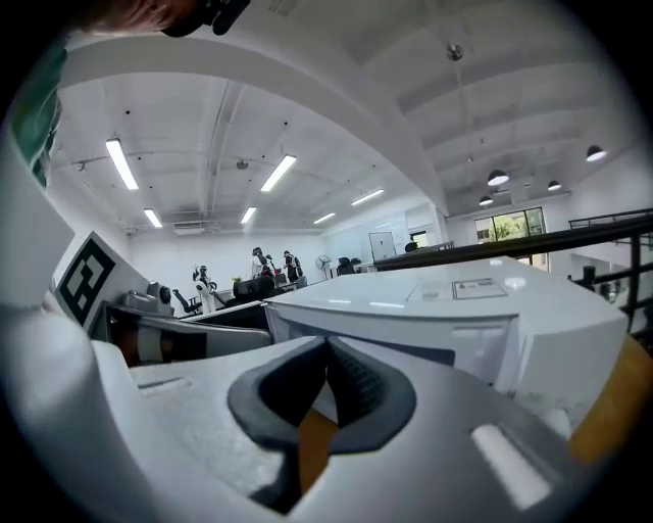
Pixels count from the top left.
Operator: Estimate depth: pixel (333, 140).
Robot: 8.4 ft
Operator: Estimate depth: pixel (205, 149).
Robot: 6.3 ft
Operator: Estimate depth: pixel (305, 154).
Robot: 9.3 ft
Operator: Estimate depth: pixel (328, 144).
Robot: 8.7 ft
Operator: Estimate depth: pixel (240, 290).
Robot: 3.5 ft
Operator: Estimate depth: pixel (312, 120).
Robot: 6.7 ft
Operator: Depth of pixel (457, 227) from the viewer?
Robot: 13.6 ft
